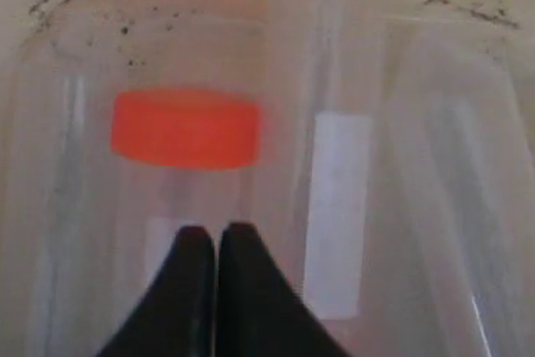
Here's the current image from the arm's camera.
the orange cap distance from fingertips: 43 mm
